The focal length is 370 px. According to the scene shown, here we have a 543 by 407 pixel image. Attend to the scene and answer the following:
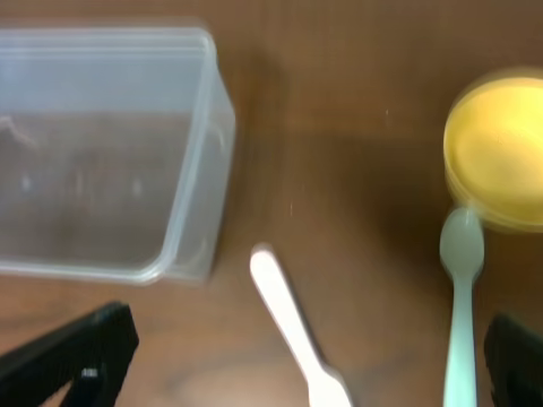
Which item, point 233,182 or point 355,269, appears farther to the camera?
point 233,182

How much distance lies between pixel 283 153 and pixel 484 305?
0.21 m

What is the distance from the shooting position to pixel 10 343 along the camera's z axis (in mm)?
329

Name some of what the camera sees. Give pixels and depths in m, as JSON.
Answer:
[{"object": "slim green spoon", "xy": [460, 295], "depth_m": 0.262}, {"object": "glossy yellow bowl", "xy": [532, 149], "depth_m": 0.290}]

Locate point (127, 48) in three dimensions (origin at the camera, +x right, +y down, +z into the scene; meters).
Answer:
(-0.107, -0.117, 0.284)

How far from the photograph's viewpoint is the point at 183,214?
9.06 inches

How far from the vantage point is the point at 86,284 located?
1.089 feet

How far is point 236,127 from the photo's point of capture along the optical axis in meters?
0.36

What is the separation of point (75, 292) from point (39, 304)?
34 millimetres

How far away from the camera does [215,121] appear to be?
28.8 cm

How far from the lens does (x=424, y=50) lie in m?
0.34

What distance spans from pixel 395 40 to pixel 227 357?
329mm

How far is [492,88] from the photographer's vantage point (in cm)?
26.7

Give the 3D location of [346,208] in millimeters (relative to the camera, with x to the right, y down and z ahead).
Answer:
(64, 4, 308)

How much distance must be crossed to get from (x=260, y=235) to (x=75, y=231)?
174 mm

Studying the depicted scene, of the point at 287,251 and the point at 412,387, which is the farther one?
the point at 287,251

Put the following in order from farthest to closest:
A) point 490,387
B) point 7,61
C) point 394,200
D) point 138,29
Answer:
point 138,29 > point 7,61 > point 394,200 > point 490,387

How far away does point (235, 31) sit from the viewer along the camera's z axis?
395mm
